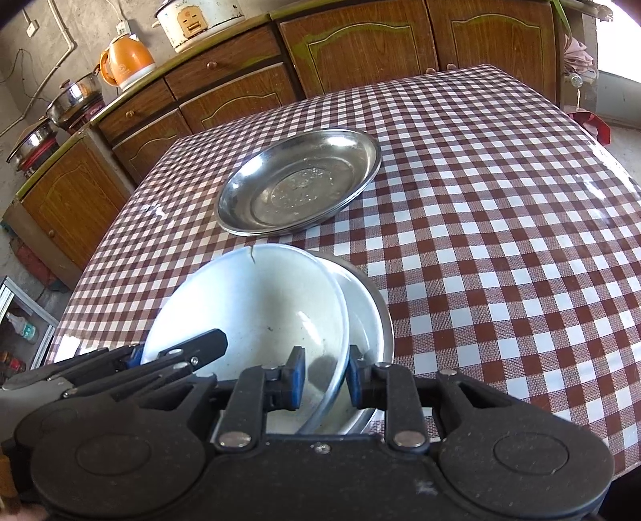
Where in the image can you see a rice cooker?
(196, 20)

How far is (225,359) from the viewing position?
6.64 inches

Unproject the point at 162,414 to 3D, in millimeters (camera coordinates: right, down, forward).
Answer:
(-38, 32, 59)

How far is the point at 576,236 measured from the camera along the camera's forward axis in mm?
198

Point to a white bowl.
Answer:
(256, 304)

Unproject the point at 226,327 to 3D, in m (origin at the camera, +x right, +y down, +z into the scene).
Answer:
(-0.057, 0.028, 0.171)

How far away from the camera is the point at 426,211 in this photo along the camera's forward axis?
268 mm

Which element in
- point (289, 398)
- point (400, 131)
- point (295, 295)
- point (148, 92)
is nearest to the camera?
point (289, 398)

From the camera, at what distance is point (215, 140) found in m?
0.586

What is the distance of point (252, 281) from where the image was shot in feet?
0.547

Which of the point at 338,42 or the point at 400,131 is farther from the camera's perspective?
the point at 338,42

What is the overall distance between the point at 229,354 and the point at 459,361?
5.80 inches

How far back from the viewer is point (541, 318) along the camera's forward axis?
17.4 centimetres

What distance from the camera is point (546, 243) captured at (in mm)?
206

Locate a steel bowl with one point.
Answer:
(376, 320)

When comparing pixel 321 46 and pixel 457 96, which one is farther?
pixel 321 46

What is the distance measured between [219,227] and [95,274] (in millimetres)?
264

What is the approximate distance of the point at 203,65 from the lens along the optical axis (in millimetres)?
626

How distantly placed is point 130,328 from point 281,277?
26.3cm

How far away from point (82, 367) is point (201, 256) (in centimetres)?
23.1
